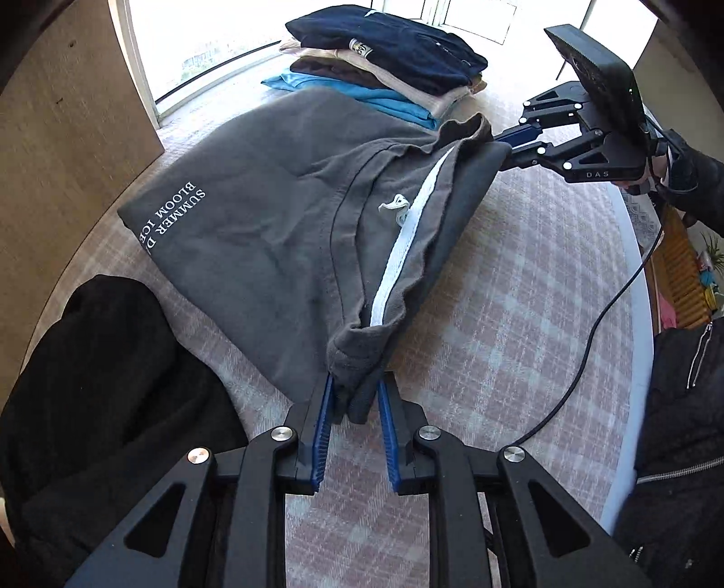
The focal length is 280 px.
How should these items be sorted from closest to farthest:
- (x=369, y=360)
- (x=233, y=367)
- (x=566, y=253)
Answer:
(x=369, y=360) < (x=233, y=367) < (x=566, y=253)

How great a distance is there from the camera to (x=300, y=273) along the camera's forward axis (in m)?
0.15

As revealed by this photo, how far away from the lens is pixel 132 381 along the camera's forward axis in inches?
5.01

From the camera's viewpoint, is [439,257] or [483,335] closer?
[439,257]

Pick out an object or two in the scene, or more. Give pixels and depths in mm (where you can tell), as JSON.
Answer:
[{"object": "plaid bedcover", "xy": [497, 317], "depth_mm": 185}, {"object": "dark grey sweatshirt", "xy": [254, 226], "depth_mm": 164}, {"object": "wooden panel", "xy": [68, 136]}]

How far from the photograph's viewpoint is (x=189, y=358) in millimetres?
148

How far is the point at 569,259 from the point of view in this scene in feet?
0.72

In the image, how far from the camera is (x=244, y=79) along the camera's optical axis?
0.29 metres

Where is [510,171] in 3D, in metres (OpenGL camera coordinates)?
(0.175, 0.151, -0.259)

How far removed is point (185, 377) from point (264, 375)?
0.186ft

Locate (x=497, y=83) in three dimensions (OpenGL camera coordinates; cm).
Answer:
(29.9, 46.8, -40.1)

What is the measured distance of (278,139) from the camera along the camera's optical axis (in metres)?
0.19

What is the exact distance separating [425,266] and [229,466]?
0.10 meters

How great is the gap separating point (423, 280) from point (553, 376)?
0.15m

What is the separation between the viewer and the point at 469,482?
0.174ft

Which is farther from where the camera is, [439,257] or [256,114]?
[256,114]

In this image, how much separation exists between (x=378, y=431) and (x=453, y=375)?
59 mm

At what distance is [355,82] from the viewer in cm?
26.0
